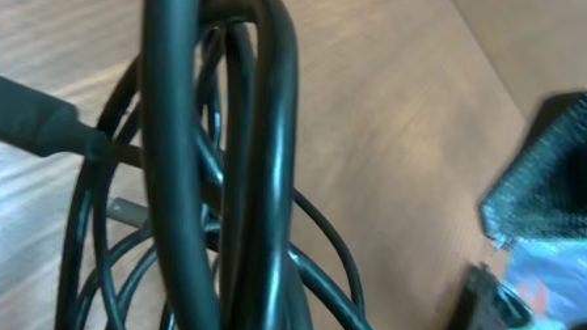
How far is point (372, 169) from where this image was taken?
1.461 ft

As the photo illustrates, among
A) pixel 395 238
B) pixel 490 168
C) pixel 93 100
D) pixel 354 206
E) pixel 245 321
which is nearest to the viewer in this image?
pixel 245 321

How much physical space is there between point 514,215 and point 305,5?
0.352 metres

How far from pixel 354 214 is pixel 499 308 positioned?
0.210 m

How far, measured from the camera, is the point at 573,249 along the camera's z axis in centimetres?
89.8

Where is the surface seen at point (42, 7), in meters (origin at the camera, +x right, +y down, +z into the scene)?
(-0.166, -0.104, 0.265)

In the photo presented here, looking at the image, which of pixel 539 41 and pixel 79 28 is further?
pixel 539 41

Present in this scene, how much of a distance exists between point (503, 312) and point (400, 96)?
26.7 cm

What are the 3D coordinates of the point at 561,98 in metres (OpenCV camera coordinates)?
(0.117, -0.029, 0.194)

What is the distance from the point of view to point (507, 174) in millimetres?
174

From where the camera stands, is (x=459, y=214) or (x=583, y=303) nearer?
(x=459, y=214)

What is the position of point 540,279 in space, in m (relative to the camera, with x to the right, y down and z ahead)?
(0.535, 0.249, 0.970)

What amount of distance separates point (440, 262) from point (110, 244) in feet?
1.167

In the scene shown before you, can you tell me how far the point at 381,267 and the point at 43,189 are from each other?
0.297m

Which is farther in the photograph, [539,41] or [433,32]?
[539,41]

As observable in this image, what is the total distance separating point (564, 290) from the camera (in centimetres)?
94.9

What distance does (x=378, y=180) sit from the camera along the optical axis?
447 mm

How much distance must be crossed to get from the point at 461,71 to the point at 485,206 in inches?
22.28

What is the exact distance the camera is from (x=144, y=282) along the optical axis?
25.8 centimetres

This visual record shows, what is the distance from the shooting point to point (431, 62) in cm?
61.8

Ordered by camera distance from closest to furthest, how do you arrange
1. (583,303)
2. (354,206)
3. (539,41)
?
(354,206)
(539,41)
(583,303)

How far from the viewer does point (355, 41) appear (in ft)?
1.647

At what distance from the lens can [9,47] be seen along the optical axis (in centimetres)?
24.4
